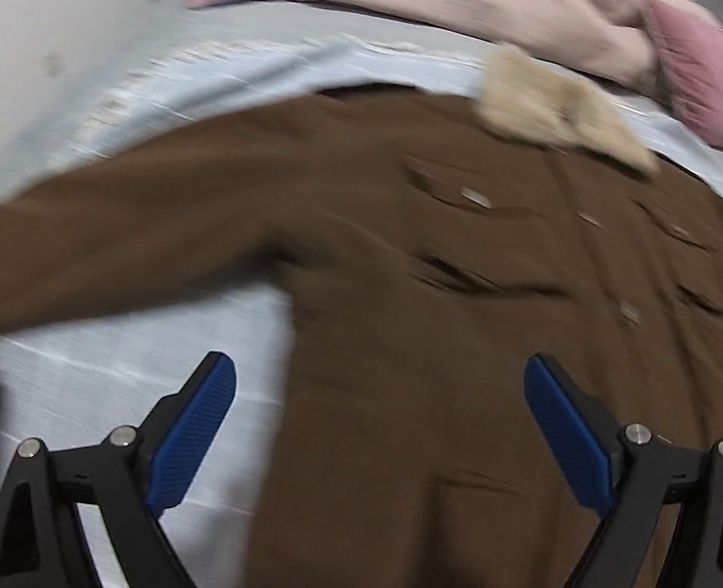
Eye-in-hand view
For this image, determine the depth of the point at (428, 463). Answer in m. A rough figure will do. I'd estimate 0.17 m.
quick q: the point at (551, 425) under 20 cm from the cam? yep
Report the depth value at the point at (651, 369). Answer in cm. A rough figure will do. Its depth is about 21 cm.
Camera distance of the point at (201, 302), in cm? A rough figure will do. 24 cm or so.
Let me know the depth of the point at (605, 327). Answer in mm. 228 mm or so.
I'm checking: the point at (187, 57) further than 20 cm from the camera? yep
